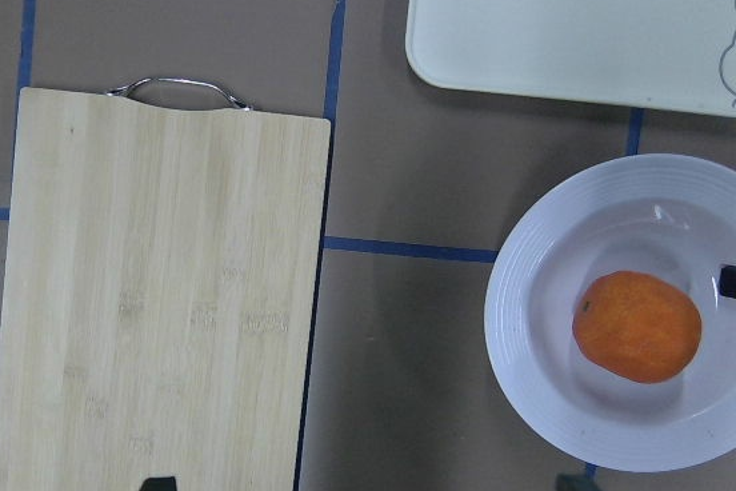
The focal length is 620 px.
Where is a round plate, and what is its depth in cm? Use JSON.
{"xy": [648, 214], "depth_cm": 46.6}
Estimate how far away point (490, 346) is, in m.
0.469
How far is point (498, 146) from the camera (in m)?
0.493
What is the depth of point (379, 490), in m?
0.507
